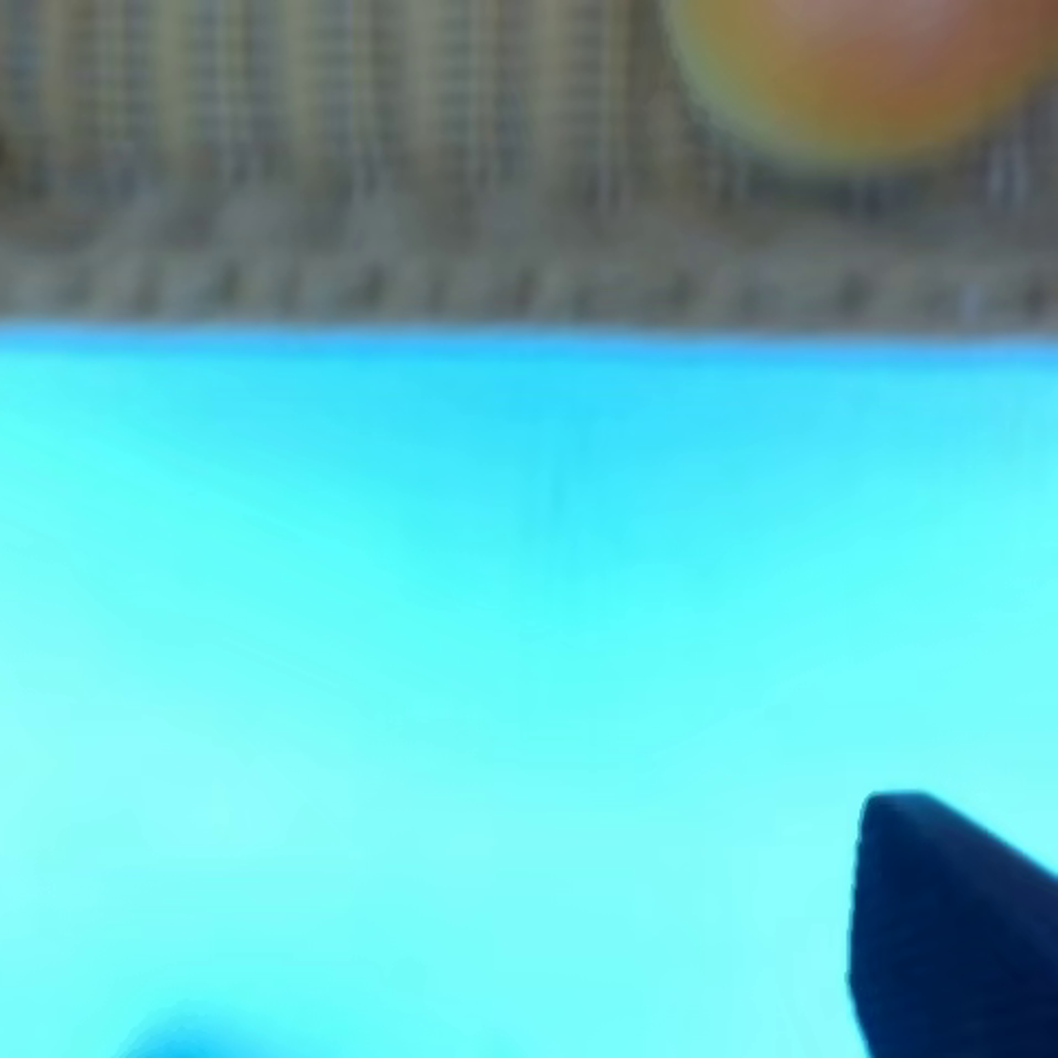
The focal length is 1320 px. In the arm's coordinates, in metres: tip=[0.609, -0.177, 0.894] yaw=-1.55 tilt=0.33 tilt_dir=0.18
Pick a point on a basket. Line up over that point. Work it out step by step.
Basket: pixel (311, 155)
Going straight down, the gripper lands at: (409, 630)
Gap right in the picture ≈ -0.020 m
Gap up in the picture ≈ 0.098 m
Picture right, in the arm's axes = (cos(yaw), sin(yaw)) = (cos(-1.55), sin(-1.55)) = (0.021, -1.000)
Picture up, in the arm's axes = (-sin(yaw), cos(yaw)) = (1.000, 0.021)
Move = gap right × picture right + gap up × picture up = -0.020 × (0.021, -1.000) + 0.098 × (1.000, 0.021) = (0.098, 0.022) m
New position = tip + move = (0.609, -0.177) + (0.098, 0.022) = (0.707, -0.155) m
Distance to move = √(0.098² + 0.022²) = 0.100 m
Already lined up (within 0.02 m)? 0.100 ≥ 0.02, so no
